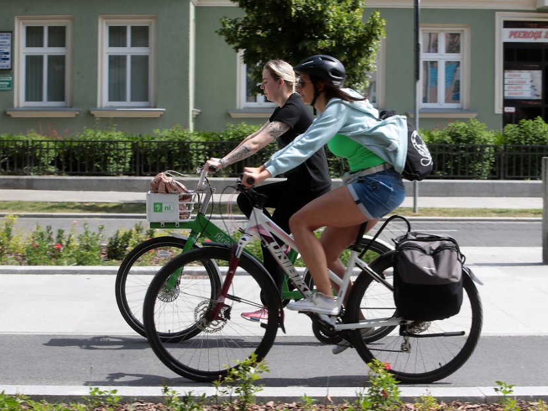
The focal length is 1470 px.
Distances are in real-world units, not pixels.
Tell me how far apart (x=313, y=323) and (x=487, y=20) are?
33827 mm

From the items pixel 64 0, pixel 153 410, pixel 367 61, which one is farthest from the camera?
pixel 64 0

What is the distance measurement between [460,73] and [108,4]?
10.5m

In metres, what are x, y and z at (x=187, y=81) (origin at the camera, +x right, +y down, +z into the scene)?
(-2.31, -3.32, 39.21)

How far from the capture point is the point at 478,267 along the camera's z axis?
16098 millimetres

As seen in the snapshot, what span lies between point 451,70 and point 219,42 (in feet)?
22.5

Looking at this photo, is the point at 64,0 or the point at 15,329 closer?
the point at 15,329

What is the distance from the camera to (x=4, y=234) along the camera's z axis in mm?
16588

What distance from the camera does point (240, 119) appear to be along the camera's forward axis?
135 feet

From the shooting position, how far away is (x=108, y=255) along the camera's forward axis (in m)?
16.2

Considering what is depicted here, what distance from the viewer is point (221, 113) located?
41.4 meters

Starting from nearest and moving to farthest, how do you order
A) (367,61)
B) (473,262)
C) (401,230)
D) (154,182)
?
(154,182) → (473,262) → (401,230) → (367,61)

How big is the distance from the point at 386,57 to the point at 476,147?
7.34 metres

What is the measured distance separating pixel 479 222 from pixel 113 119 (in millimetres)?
15313

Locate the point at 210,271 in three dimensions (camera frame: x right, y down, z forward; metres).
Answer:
(-0.40, 0.41, 9.23)

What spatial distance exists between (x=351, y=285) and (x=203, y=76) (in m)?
32.8

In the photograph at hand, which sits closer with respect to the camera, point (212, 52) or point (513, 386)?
point (513, 386)

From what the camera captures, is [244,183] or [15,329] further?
[15,329]

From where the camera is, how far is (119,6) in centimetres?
3921

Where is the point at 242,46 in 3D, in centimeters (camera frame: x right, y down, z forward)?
(-62, -314, 2903)

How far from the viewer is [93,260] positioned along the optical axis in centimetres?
1554

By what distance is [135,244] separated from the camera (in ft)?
52.9

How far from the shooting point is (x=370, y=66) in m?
30.1
